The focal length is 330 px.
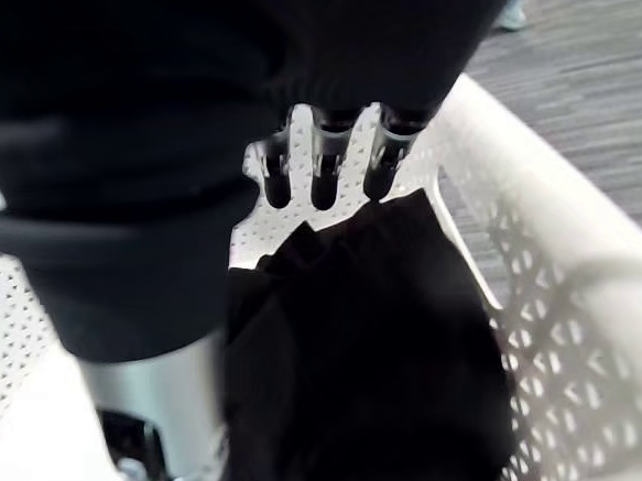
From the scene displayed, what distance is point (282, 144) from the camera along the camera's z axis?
5.61 inches

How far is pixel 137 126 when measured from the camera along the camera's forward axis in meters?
0.04

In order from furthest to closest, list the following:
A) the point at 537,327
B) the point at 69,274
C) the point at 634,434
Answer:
the point at 537,327 → the point at 634,434 → the point at 69,274

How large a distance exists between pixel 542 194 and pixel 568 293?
5.1 centimetres

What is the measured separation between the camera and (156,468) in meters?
0.07

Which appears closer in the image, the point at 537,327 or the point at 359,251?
the point at 537,327

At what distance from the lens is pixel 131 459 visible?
0.07m

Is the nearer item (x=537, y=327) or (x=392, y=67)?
(x=392, y=67)

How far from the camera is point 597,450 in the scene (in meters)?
0.13

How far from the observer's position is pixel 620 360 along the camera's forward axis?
0.371 ft

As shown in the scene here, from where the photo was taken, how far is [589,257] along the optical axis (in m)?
0.14

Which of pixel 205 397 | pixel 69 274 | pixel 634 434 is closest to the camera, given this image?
pixel 69 274

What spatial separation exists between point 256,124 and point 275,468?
0.554 ft

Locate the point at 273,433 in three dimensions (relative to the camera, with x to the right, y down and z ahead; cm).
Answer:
(-2.4, 9.9, 17.0)

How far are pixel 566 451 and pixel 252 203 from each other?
18.1 cm

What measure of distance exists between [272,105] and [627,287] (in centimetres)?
14.4

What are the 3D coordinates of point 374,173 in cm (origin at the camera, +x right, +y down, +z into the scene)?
(2.5, -3.2, 15.7)

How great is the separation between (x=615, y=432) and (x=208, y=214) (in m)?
0.16

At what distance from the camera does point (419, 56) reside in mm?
66

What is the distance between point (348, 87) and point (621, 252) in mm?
132

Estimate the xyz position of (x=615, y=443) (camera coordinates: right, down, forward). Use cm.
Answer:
(10.7, 7.4, 11.8)

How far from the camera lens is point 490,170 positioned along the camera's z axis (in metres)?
0.19

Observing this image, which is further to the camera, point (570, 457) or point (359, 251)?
point (359, 251)
